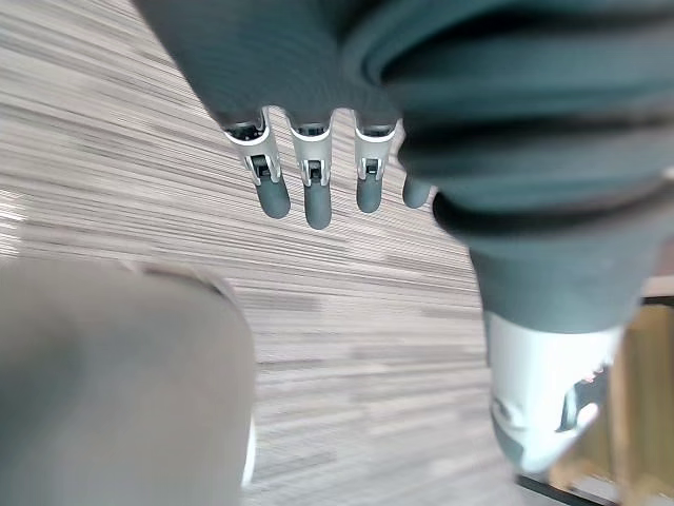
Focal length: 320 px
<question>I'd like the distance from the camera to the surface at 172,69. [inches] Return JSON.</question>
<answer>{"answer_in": 21.0}</answer>
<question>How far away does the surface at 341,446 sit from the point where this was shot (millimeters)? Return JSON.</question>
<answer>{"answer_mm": 633}</answer>
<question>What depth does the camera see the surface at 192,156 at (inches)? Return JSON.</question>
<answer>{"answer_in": 21.1}</answer>
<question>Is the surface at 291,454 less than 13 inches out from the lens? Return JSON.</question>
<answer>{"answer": false}</answer>
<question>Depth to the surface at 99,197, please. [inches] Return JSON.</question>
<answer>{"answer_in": 18.1}</answer>
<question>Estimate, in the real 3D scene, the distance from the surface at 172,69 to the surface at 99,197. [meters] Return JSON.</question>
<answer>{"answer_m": 0.249}</answer>
